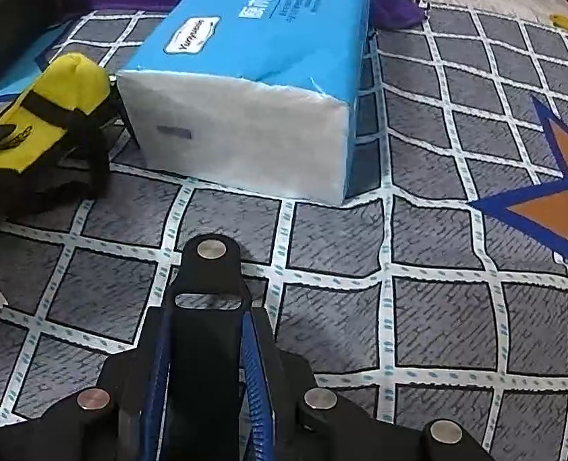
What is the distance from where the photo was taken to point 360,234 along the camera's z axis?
0.524ft

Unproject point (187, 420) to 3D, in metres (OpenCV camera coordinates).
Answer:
(-0.025, 0.054, 0.106)

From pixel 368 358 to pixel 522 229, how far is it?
0.308 ft

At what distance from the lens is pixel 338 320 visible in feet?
0.459

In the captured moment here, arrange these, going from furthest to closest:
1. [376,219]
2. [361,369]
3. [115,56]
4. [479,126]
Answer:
[115,56]
[479,126]
[376,219]
[361,369]

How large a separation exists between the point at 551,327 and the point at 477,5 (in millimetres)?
312

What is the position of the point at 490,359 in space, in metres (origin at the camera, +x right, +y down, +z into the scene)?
(0.069, 0.042, 0.119)

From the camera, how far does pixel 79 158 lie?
17.6 centimetres

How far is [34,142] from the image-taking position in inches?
6.16

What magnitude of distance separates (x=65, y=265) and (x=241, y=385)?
0.288 ft

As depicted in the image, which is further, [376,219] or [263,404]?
[376,219]

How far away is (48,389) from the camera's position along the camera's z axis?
0.402 ft

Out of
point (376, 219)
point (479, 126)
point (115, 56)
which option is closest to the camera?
point (376, 219)

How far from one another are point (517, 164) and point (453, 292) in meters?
0.098

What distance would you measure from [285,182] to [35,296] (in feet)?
0.362

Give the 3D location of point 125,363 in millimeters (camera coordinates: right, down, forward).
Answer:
(-37, 32, 90)

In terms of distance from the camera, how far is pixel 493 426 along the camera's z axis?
0.109 m

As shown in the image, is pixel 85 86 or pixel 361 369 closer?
pixel 361 369

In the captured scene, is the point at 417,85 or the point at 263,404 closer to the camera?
the point at 263,404

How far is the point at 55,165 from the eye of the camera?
17.1 centimetres

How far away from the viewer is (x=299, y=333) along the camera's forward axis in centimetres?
13.8

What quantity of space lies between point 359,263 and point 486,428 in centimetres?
7.6

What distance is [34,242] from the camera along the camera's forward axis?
154mm
